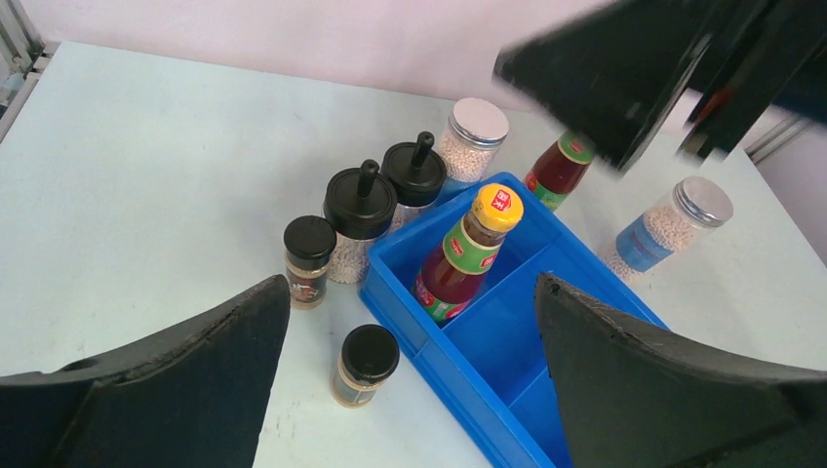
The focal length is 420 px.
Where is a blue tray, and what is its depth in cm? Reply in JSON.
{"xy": [503, 418], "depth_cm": 31.1}
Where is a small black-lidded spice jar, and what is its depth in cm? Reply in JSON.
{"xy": [308, 233], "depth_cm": 33.1}
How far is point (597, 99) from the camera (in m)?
0.166
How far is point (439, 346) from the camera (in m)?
0.331
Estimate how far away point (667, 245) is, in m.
0.450
